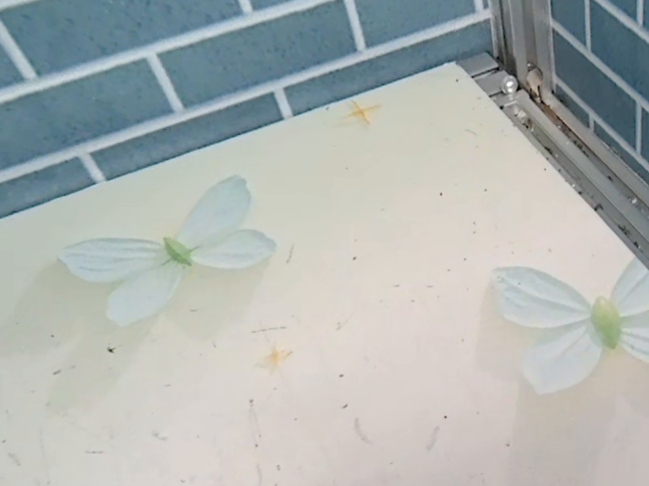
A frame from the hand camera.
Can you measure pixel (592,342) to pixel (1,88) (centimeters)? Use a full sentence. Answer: A string stretched from pixel (592,342) to pixel (1,88) would measure 36.0 centimeters.
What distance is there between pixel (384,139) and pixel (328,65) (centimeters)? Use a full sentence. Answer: Going straight from pixel (384,139) to pixel (328,65) covers 8.6 centimeters.
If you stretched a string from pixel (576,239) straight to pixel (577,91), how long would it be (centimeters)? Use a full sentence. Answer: A straight line from pixel (576,239) to pixel (577,91) would be 18.2 centimeters long.
